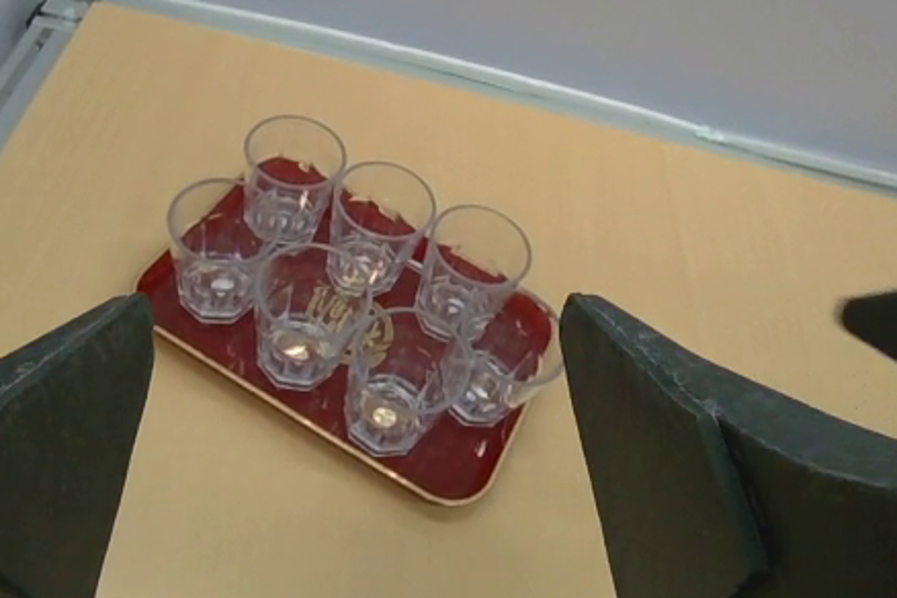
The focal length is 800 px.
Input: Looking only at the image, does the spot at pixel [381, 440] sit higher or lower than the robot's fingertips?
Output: lower
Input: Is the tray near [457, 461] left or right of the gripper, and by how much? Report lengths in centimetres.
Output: right: 4.6 centimetres
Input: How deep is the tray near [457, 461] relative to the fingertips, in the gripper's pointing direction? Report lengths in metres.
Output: 0.102 metres
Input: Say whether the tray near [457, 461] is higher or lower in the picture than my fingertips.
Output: lower
